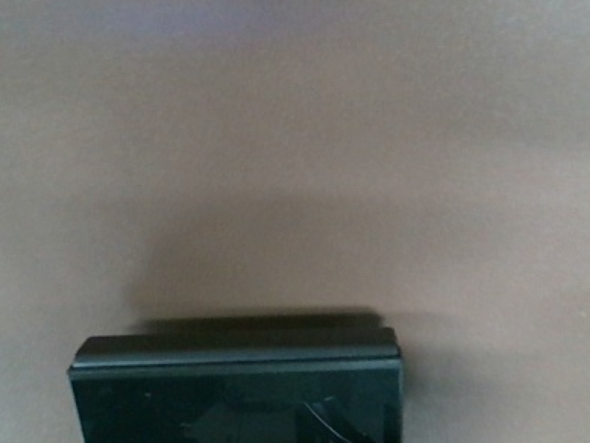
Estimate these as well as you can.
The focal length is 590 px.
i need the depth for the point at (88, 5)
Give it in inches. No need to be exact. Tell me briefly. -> Around 4 in.
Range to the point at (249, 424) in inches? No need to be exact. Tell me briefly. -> I'd estimate 5 in.
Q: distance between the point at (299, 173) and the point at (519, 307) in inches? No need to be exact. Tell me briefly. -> That's roughly 2 in.
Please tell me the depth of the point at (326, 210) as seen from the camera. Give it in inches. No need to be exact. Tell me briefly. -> That's 5 in.
